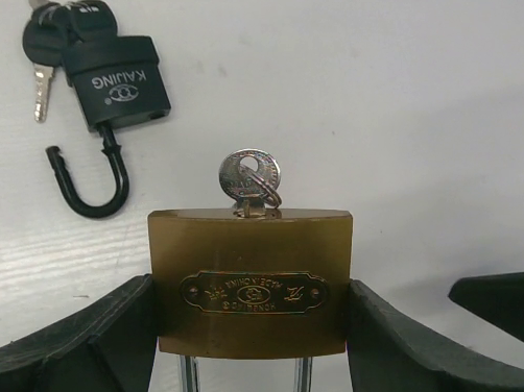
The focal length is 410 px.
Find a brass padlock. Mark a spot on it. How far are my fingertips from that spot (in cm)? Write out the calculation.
Where the fingertips would meet: at (252, 284), depth ≈ 15.0 cm
Brass padlock: at (251, 276), depth ≈ 13.0 cm
Forward = object depth − fingertip depth = 13.0 − 15.0 = -2.0 cm
Right of the fingertips ≈ 0.0 cm
Down from the fingertips ≈ -0.4 cm
Straight-line distance = √(forward² + right² + down²) = √((-2.0)² + 0.0² + (-0.4)²) = 2.0 cm
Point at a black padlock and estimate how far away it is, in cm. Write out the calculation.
Location: (113, 74)
Edge pixels: (77, 91), (159, 71)
Size in the image = √((159 − 77)² + (91 − 71)²) = 84 px
True size ≈ 5.1 cm
Depth = focal length × true size / size in the image = 410 × 5.1 / 84 = 24.9 cm
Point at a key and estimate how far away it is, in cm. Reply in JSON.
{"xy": [44, 42], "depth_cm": 24.6}
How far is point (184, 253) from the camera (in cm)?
13.1
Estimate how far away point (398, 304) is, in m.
0.315
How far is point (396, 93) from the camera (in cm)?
33.2
